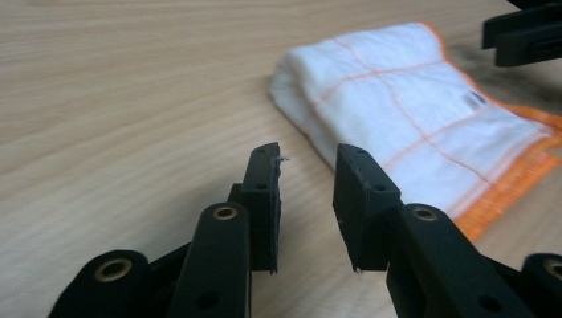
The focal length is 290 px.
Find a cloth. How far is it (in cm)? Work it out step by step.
Position in the image: (410, 105)
Endpoints: (306, 45), (521, 195)
Apparent span = √((521 − 306)² + (195 − 45)²) = 262 px
Actual span ≈ 13.0 cm
Distance = focal length × actual span ÷ apparent span = 290 × 13.0 ÷ 262 = 14.4 cm
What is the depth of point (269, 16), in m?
0.218
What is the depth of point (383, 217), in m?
0.075
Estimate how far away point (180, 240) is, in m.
0.110
